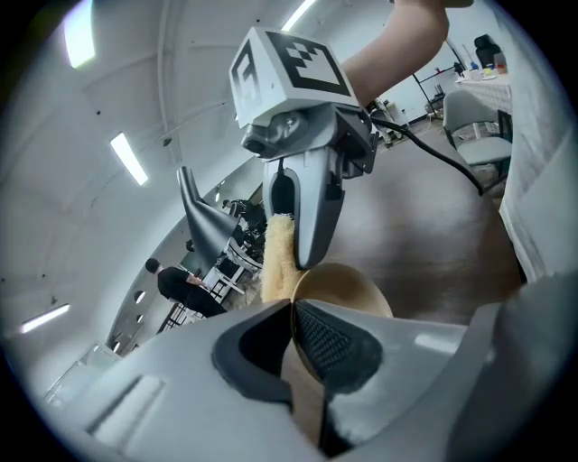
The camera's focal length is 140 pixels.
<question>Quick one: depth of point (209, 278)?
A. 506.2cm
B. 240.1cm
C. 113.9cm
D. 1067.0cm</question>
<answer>B</answer>
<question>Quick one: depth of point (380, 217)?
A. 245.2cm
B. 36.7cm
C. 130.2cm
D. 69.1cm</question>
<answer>B</answer>
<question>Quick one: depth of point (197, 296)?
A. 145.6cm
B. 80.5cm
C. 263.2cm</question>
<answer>A</answer>
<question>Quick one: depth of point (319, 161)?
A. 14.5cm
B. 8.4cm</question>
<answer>B</answer>
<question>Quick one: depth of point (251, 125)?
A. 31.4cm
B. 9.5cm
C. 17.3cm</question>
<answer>B</answer>
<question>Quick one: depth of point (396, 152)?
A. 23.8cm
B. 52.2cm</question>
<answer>B</answer>
